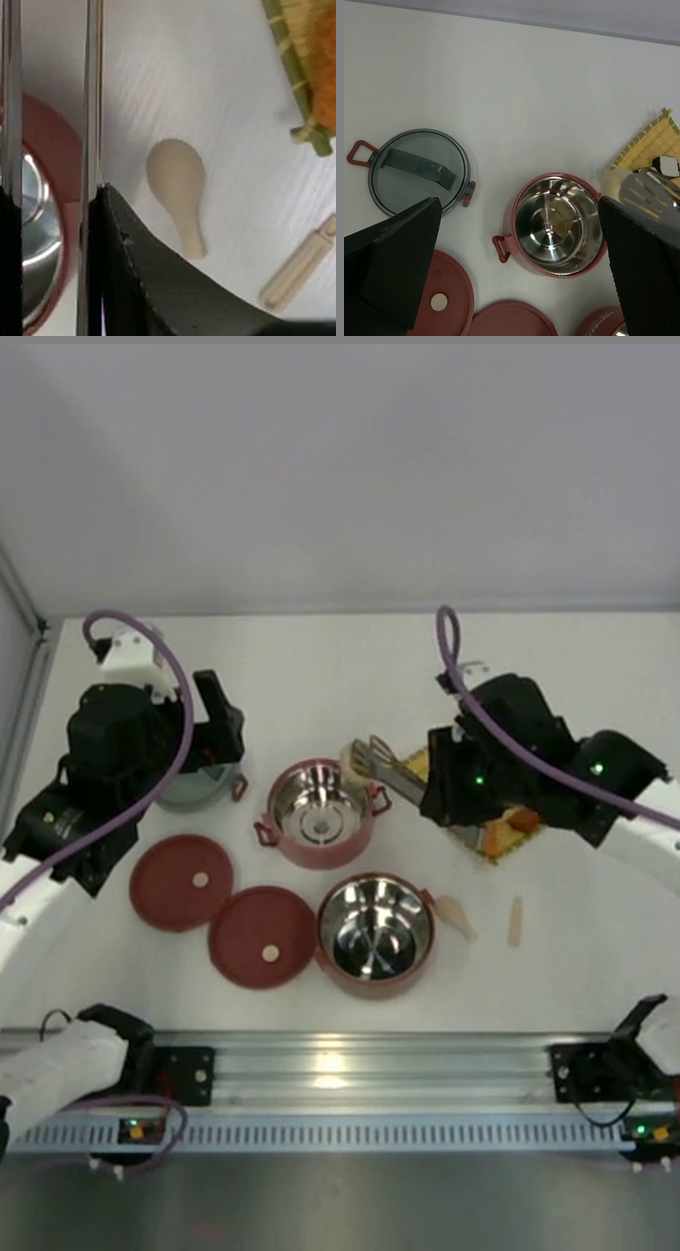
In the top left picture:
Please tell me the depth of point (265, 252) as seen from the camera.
37.3 centimeters
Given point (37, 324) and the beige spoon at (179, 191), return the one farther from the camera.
The beige spoon at (179, 191)
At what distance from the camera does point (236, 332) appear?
7.1 centimeters
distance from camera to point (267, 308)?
38.0 centimeters
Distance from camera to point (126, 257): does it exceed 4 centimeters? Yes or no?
Yes
